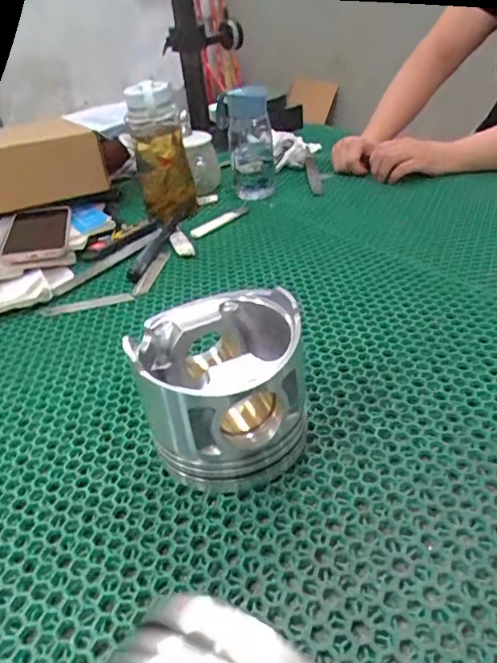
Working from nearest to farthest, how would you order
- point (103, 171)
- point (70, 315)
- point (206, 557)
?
point (206, 557) < point (70, 315) < point (103, 171)

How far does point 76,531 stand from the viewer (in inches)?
12.98

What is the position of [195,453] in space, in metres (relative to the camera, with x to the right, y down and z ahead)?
(-0.033, 0.077, 0.324)

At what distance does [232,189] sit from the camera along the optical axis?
2.580 feet

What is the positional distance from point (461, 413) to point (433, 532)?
0.341 ft

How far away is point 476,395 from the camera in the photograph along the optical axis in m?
0.388

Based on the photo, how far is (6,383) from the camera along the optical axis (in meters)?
0.467

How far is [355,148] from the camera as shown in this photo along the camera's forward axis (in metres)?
0.795

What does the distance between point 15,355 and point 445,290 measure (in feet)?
1.413

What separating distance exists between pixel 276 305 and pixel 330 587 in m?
0.178

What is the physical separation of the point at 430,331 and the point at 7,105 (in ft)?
6.044

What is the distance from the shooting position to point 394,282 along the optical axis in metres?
0.537

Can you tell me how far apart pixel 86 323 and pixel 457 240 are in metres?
0.464

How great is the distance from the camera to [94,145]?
725mm

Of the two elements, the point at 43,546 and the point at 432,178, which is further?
the point at 432,178

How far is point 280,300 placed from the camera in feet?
1.154

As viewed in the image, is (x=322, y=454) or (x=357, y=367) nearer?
(x=322, y=454)

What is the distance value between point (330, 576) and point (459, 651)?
71 millimetres

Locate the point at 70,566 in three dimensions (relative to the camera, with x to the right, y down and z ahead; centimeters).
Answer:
(-10.7, 14.1, 30.9)

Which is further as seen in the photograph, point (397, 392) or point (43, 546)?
point (397, 392)

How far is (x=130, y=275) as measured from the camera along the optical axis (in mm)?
593

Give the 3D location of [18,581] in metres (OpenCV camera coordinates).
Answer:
(-0.137, 0.148, 0.305)

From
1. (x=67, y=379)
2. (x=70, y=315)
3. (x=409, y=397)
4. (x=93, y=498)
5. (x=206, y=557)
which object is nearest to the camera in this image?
(x=206, y=557)
